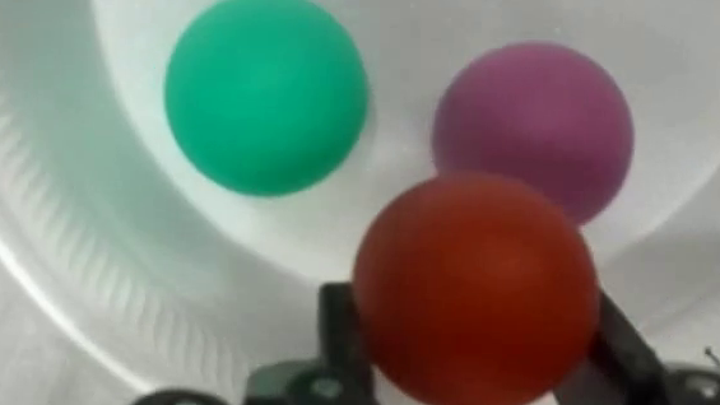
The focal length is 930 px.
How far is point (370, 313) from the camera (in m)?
0.146
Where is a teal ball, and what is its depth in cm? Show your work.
Position in the image: (265, 96)
Opposite edges: (193, 20), (339, 166)
Apparent size = √((339 − 193)² + (166 − 20)²) = 206 px
Actual size ≈ 4.0 cm
Depth = focal length × actual size / apparent size = 930 × 4.0 / 206 = 18.1 cm
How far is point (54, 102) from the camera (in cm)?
19.3
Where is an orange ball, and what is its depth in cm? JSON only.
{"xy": [475, 292], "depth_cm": 13.6}
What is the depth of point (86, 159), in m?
0.198
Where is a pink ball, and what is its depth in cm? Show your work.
Position in the image: (533, 126)
Opposite edges: (448, 89), (631, 160)
Apparent size = √((631 − 448)² + (160 − 89)²) = 196 px
Actual size ≈ 3.8 cm
Depth = focal length × actual size / apparent size = 930 × 3.8 / 196 = 18.0 cm
